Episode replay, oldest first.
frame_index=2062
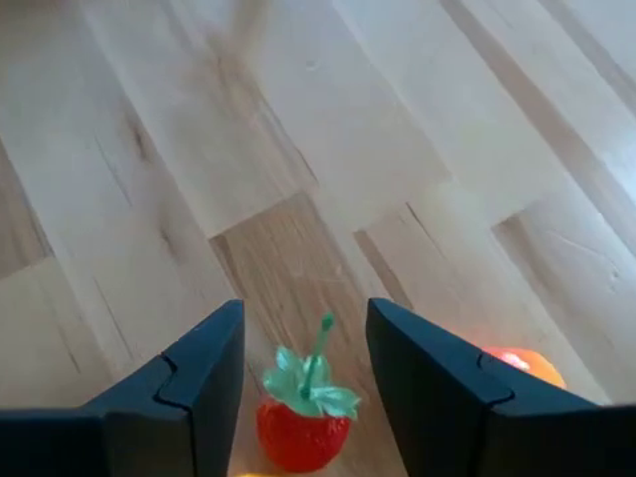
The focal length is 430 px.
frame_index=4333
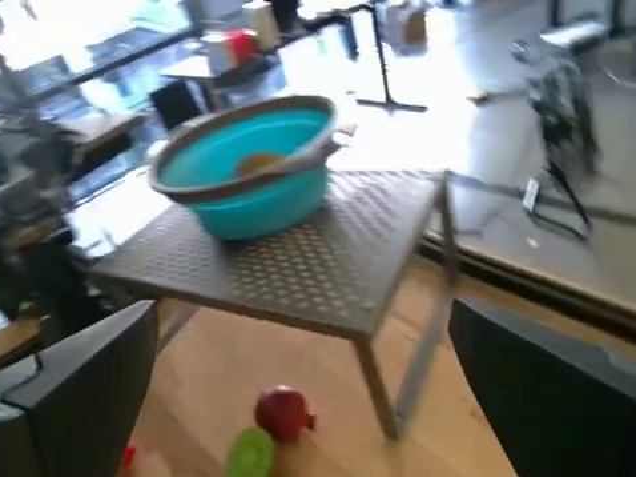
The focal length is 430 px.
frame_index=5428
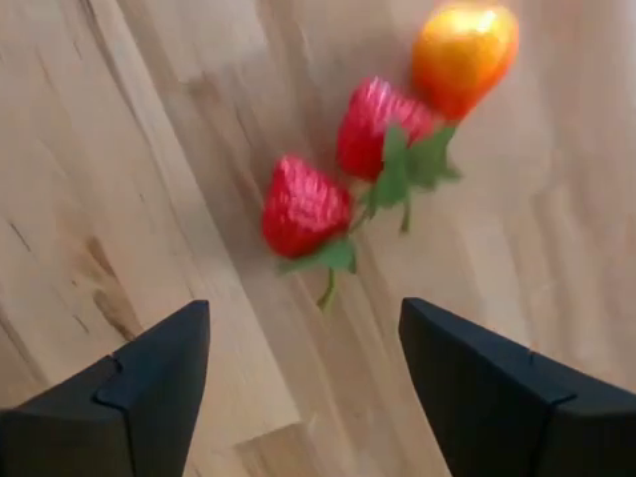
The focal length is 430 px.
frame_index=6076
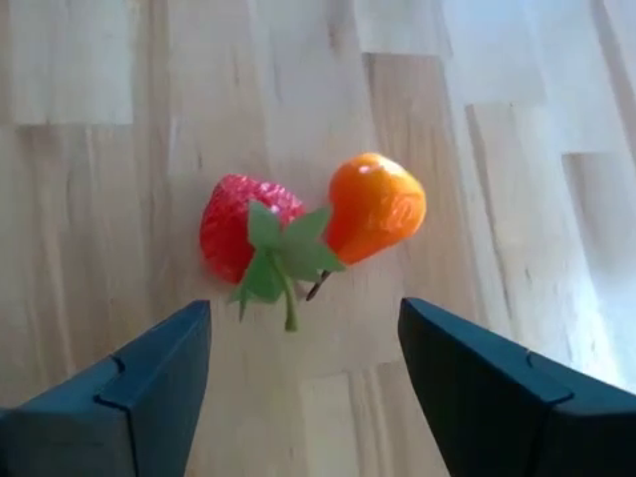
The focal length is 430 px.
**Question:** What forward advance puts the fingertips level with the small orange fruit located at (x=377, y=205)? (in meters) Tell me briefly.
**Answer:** 0.029 metres forward.

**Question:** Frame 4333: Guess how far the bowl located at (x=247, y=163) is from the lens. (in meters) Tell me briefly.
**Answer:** It's roughly 0.437 metres from the lens.

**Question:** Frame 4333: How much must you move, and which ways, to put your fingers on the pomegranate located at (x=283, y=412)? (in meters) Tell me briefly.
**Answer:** Approximately 0.001 metres to the left, 0.208 metres down and 0.192 metres forward.

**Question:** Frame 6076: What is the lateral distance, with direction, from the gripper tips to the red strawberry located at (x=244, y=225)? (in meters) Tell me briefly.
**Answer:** That's 0.018 metres to the left.

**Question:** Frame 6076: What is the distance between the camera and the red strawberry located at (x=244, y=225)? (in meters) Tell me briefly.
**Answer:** Its depth is about 0.115 metres.

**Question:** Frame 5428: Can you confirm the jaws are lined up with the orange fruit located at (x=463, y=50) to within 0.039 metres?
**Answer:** No.

